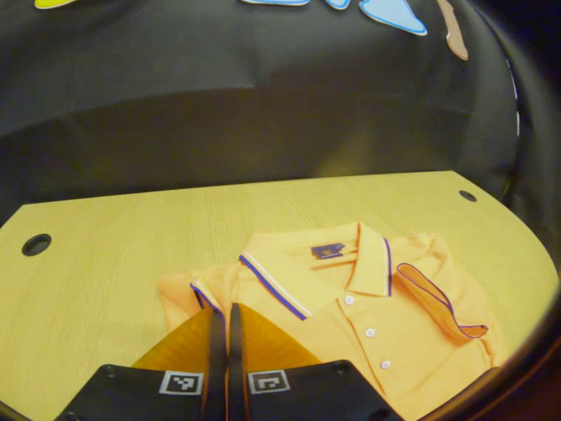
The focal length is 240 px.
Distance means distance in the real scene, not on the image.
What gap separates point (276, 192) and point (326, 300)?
217 mm

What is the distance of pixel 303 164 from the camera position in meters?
0.402

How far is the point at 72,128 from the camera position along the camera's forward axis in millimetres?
248

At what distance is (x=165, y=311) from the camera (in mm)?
168

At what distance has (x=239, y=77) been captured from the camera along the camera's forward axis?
0.292m

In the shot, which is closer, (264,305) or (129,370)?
(129,370)

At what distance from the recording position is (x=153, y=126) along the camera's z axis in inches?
11.64

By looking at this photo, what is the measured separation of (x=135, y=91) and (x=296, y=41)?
0.264 metres

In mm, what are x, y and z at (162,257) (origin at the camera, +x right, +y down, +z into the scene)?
(-126, 59, 229)

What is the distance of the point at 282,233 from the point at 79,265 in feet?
0.797

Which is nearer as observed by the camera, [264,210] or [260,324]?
[260,324]

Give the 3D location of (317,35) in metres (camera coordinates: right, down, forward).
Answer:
(0.083, -0.311, 0.279)

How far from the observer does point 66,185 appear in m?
0.295

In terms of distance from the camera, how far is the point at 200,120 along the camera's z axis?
0.314m

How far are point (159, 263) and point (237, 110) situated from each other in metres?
0.264

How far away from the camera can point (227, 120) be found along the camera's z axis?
0.324 meters
